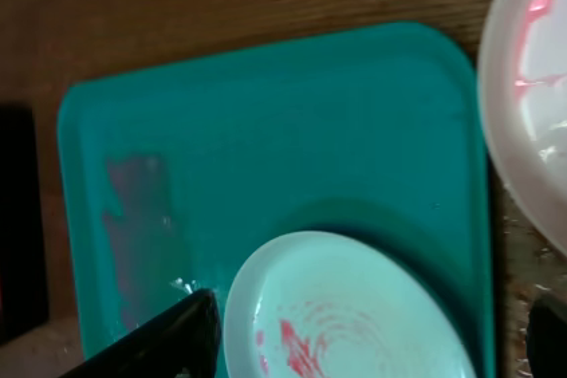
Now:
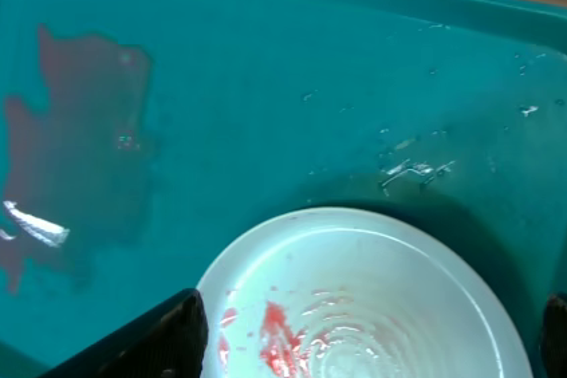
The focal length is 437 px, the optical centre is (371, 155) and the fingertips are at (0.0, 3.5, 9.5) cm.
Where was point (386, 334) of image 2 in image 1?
[362, 328]
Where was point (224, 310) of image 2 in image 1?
[255, 333]
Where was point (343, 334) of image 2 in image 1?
[334, 334]
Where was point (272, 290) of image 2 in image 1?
[279, 309]
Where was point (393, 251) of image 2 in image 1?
[345, 260]
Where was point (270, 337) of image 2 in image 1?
[289, 347]
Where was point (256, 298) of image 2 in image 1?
[271, 318]
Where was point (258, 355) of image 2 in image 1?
[286, 364]
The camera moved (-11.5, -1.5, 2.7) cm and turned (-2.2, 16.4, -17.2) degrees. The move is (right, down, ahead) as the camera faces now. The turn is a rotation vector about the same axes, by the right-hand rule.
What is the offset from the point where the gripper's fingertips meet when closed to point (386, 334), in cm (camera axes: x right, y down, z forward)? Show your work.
In image 1: (362, 328)
Lens distortion: small
Without the rotation = (362, 328) rotated by (2.2, -16.4, 17.2) degrees = (183, 289)
Disparity in x = 183 - 386 = -203 px
Pixels from centre = 183 - 371 = -188 px
Depth = (focal length × move right - pixels from centre × move ahead) / disparity = (437 × (-11.5) - (-188) × 2.7) / (-203) = (-5025.5 - (-507.6)) / (-203) = -4517.9 / (-203) = 22.3 cm
Right of the camera = (x - centre x) × depth / focal length = (386 - 371) × 22.3 / 437 = 0.8 cm
Down from the camera = (y - centre y) × depth / focal length = (334 - 155) × 22.3 / 437 = 9.1 cm
From the fingertips = (right, down, depth) - fingertips = (0.8, 9.1, 22.3) - (0.0, 3.5, 9.5) = (0.8, 5.6, 12.8) cm
Between the fingers? no
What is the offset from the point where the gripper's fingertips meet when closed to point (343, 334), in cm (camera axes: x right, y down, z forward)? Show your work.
In image 1: (334, 334)
Lens distortion: small
Without the rotation = (334, 334) rotated by (2.2, -16.4, 17.2) degrees = (150, 290)
Disparity in x = 150 - 343 = -193 px
Pixels from centre = 150 - 371 = -221 px
Depth = (focal length × move right - pixels from centre × move ahead) / disparity = (437 × (-11.5) - (-221) × 2.7) / (-193) = (-5025.5 - (-596.7)) / (-193) = -4428.8 / (-193) = 22.9 cm
Right of the camera = (x - centre x) × depth / focal length = (343 - 371) × 22.9 / 437 = -1.5 cm
Down from the camera = (y - centre y) × depth / focal length = (334 - 155) × 22.9 / 437 = 9.4 cm
From the fingertips = (right, down, depth) - fingertips = (-1.5, 9.4, 22.9) - (0.0, 3.5, 9.5) = (-1.5, 5.9, 13.4) cm
Between the fingers? no
